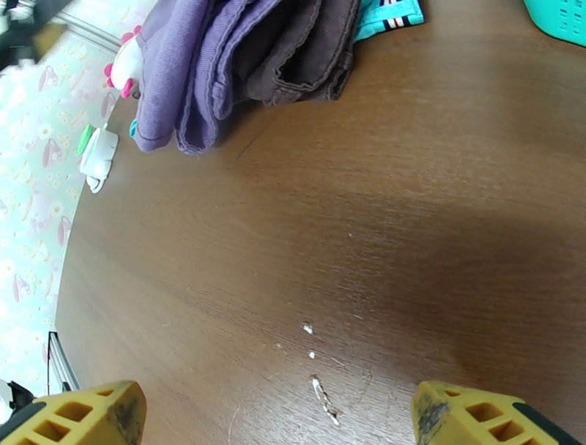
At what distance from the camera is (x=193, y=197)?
0.249 meters

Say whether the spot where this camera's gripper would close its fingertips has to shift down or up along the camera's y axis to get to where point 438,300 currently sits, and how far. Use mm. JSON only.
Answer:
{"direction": "up", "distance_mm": 24}

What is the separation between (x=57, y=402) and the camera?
0.060 meters

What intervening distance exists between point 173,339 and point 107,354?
15.5cm

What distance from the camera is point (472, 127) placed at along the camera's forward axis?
0.414 ft

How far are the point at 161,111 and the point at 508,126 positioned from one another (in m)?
0.212

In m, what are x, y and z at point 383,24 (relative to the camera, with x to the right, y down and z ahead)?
(0.064, -0.147, 0.158)

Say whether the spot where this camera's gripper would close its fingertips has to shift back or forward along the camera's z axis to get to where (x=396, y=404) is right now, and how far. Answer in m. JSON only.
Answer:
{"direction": "forward", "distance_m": 0.030}

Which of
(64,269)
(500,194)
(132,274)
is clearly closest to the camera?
(500,194)

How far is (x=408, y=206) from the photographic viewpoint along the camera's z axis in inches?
5.57

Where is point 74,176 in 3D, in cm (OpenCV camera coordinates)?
(-49.7, -15.4, 57.3)

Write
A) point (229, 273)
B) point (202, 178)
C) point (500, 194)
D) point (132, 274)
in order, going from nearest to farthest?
point (500, 194) → point (229, 273) → point (202, 178) → point (132, 274)

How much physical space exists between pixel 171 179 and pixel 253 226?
0.134 meters

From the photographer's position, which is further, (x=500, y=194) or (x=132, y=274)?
(x=132, y=274)

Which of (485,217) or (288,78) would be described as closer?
(485,217)

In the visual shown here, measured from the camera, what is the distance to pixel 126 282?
0.296 m

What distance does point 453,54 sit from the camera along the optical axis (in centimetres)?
13.7

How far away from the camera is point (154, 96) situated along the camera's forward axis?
0.178 metres

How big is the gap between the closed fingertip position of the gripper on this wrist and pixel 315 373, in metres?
0.063

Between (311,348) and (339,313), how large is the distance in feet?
0.079

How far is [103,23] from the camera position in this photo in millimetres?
478

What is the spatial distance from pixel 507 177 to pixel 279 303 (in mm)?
139

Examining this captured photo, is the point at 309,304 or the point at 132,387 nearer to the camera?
the point at 132,387

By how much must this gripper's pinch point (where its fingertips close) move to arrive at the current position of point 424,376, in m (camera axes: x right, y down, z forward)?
(0.058, 0.010, 0.027)

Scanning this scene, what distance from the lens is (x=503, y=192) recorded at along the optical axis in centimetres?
11.3

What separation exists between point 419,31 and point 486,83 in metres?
0.066

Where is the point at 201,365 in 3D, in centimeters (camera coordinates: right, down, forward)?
(-6.2, 8.7, 20.1)
